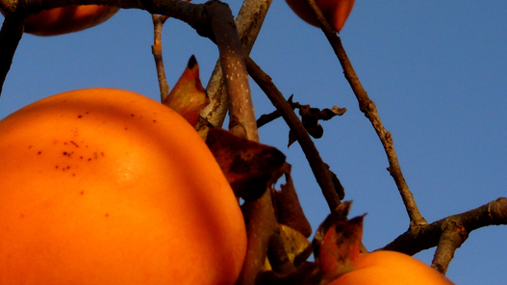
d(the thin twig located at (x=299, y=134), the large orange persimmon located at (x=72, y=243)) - 9 cm
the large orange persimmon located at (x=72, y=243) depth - 26 cm
